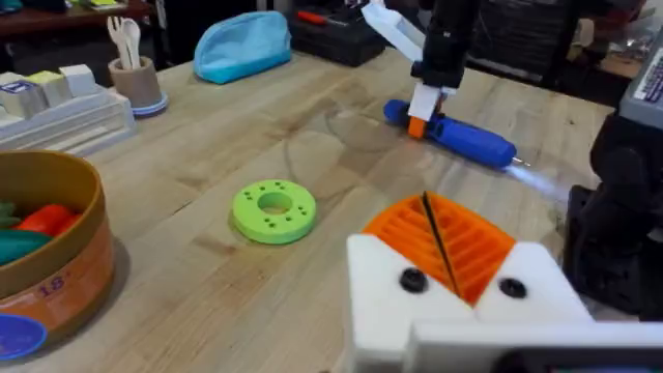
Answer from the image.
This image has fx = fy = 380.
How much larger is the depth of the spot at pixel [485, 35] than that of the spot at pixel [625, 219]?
About 126.8cm.
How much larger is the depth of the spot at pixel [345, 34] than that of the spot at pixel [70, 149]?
About 33.2cm.
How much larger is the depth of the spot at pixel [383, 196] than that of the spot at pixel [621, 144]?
About 12.6cm.
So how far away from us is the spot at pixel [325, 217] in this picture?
About 42.5cm.
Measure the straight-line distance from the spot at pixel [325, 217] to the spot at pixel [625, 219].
About 30.1cm.
